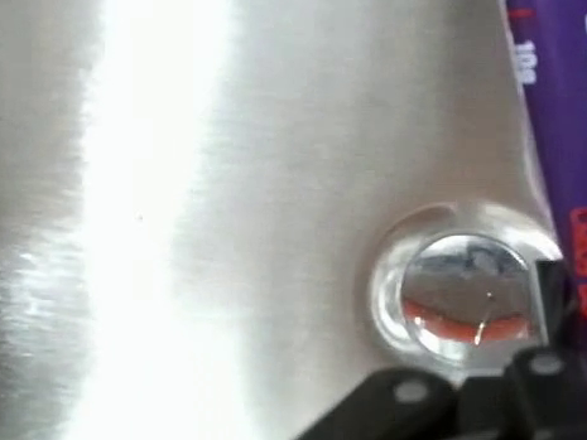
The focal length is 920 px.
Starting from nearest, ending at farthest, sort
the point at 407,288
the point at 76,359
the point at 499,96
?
1. the point at 499,96
2. the point at 407,288
3. the point at 76,359

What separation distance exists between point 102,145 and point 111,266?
3.9cm

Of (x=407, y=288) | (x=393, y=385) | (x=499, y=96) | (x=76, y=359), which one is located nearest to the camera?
(x=393, y=385)

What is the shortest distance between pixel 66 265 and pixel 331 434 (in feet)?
0.68

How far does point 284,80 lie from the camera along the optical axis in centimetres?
26.6

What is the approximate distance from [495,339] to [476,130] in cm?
6.6

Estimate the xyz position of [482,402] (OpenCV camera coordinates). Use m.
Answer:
(0.026, 0.025, 0.125)

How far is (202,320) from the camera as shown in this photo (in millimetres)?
300

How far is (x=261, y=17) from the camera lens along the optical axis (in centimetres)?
26.2

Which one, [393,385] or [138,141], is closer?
[393,385]

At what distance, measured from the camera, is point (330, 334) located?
0.29 meters

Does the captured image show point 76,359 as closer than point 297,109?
No

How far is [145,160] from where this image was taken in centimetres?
28.7

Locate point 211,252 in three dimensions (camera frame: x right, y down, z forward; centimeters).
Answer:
(-2.4, 1.0, 29.1)

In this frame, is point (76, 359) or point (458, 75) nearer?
point (458, 75)

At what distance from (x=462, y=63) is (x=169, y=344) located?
0.429ft

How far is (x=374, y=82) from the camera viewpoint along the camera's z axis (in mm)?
259

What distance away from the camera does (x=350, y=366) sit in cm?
29.2

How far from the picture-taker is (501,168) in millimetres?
257

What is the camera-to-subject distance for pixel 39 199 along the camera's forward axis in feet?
0.99

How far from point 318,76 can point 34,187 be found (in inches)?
3.79

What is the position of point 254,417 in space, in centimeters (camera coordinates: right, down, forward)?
(-1.2, 6.4, 30.7)

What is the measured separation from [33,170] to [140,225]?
35mm
